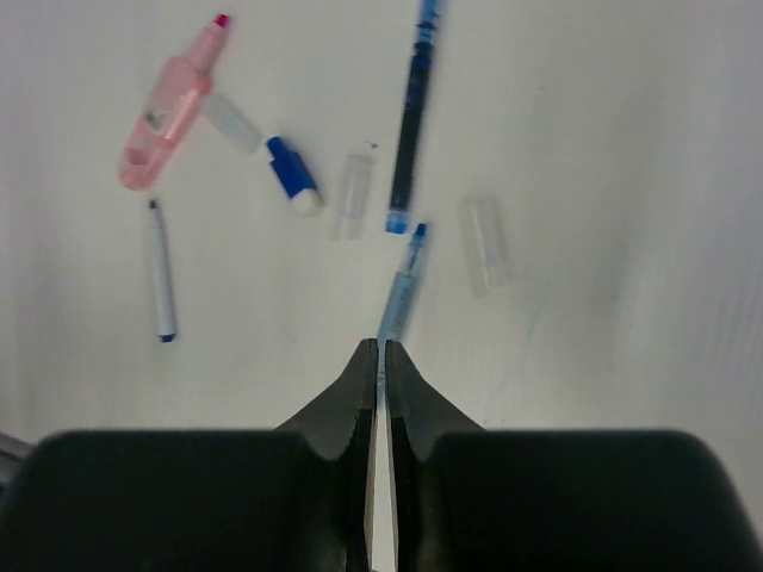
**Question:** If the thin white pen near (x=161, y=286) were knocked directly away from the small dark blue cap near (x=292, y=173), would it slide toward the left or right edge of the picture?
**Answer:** Left.

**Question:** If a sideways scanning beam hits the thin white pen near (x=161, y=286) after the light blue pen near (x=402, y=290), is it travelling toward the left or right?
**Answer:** Left.

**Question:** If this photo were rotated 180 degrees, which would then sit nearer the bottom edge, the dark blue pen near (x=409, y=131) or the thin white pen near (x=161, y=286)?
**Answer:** The dark blue pen.

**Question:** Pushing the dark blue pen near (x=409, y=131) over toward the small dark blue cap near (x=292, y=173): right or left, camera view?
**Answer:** Left.

